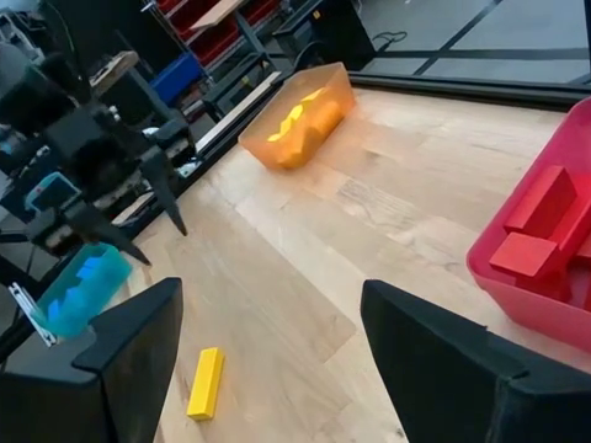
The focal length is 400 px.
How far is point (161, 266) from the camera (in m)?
0.698
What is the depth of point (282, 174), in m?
0.655
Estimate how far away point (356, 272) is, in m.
0.423
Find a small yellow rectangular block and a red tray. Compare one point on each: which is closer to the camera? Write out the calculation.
Small yellow rectangular block: at (211, 356), depth ≈ 45.0 cm
Red tray: at (589, 147), depth ≈ 31.2 cm
Depths: 31.2 < 45.0
Closer: red tray
